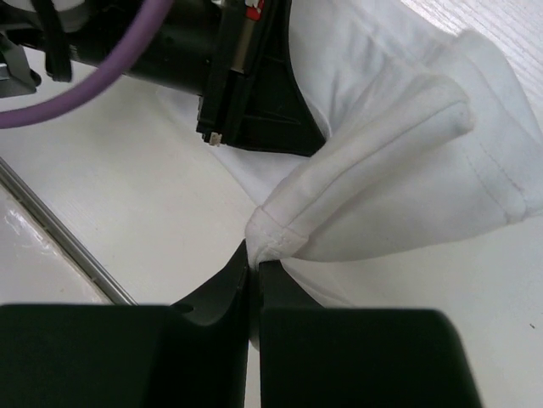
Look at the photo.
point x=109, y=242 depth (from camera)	395 mm
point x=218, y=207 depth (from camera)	331 mm
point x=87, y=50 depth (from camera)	182 mm
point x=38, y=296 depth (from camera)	462 mm
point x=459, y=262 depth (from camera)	264 mm
